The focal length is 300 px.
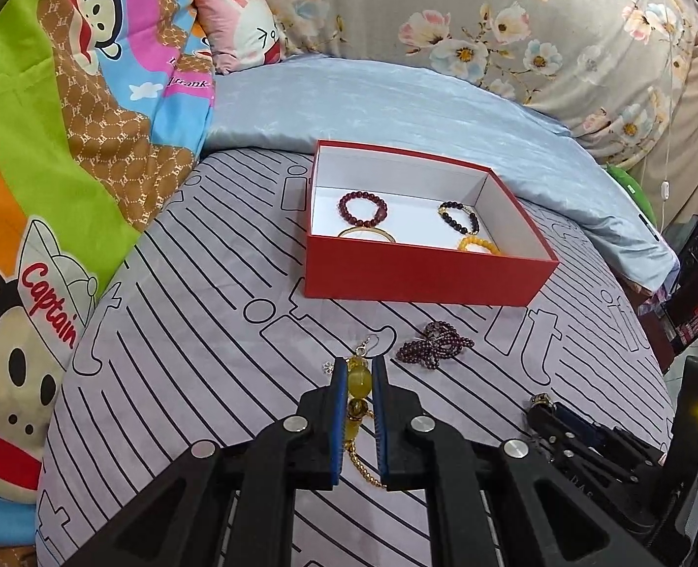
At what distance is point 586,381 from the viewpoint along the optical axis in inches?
8.73

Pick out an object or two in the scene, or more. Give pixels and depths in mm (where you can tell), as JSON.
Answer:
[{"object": "black bead bracelet", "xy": [460, 216]}, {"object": "bed", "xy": [186, 386], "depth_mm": 181}, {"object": "purple bead strand", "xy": [435, 345]}, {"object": "orange bead bracelet", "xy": [480, 242]}, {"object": "yellow bead necklace", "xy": [360, 378]}, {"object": "gold bangle", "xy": [366, 234]}]

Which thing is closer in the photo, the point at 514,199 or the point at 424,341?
the point at 424,341

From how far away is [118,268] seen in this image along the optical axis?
0.788 ft

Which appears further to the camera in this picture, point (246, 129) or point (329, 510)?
point (246, 129)

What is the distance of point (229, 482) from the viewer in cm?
6.2

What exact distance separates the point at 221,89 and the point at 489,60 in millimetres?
963

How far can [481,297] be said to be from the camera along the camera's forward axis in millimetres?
260

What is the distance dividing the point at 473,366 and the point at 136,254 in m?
0.329

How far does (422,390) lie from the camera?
0.682ft

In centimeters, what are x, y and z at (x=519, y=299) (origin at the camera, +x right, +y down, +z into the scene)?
(16.9, 1.6, 26.8)

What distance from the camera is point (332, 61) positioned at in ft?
2.712

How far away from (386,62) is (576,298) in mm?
1069

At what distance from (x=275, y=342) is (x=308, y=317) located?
0.113 feet

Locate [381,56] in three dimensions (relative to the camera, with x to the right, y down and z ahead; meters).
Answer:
(0.115, -0.854, 0.903)

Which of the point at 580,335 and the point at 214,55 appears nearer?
the point at 580,335

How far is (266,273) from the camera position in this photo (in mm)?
259

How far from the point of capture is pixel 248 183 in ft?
1.157
